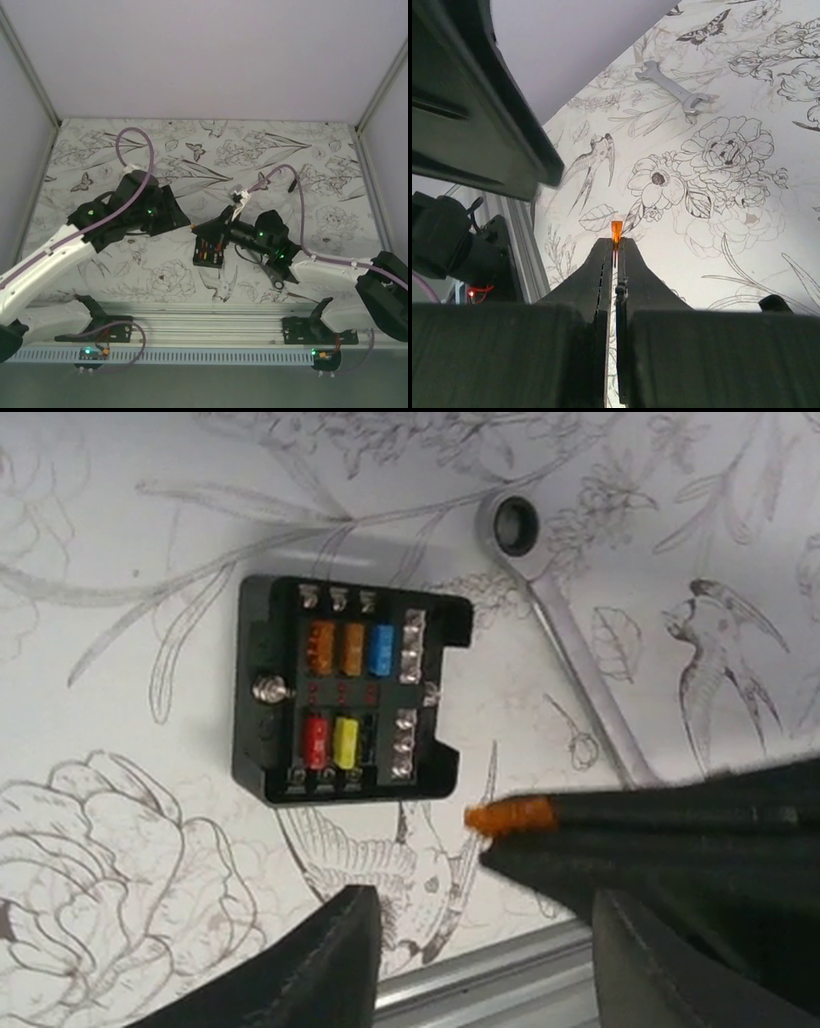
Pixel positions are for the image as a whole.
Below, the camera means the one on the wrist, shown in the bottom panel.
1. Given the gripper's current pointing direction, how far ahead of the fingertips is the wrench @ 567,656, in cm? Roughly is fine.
24 cm.
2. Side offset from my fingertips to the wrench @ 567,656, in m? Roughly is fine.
0.04 m right.
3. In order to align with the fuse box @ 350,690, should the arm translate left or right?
Left.
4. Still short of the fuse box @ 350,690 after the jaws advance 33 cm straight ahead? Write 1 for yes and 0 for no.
0
